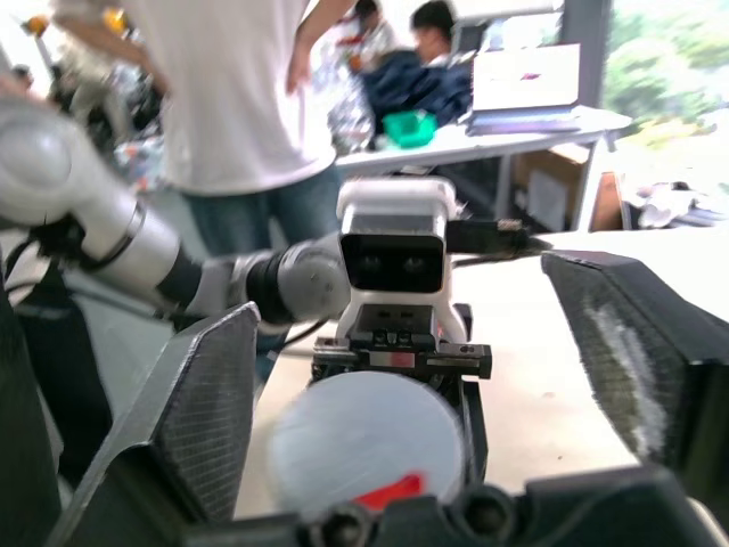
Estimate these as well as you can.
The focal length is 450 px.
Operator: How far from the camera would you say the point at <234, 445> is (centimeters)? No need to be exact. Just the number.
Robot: 8
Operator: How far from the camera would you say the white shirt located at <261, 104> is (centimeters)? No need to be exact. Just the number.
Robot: 97
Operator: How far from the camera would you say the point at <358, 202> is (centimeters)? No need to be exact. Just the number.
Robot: 20
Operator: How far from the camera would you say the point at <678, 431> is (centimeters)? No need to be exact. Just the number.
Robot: 6
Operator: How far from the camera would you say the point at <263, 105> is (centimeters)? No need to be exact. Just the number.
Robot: 97
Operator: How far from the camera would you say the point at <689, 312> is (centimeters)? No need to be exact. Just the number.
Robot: 6
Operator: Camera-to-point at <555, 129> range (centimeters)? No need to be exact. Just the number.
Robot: 123
